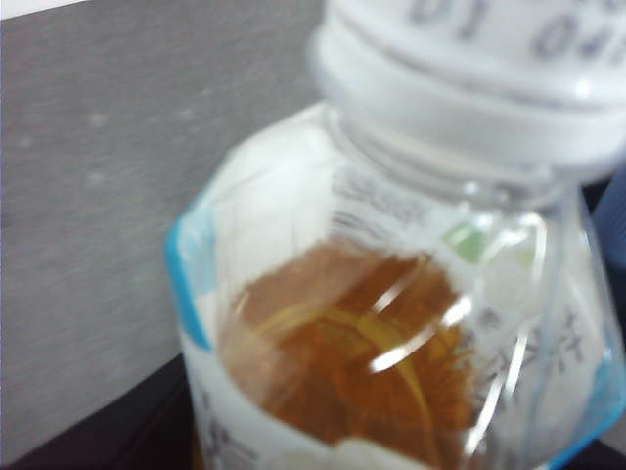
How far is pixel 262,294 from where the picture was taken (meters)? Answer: 0.169
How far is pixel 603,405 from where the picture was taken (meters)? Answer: 0.195
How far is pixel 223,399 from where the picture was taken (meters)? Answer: 0.095
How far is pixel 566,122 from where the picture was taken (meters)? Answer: 0.303
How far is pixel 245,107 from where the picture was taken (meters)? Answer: 0.425
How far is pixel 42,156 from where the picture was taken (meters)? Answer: 0.389
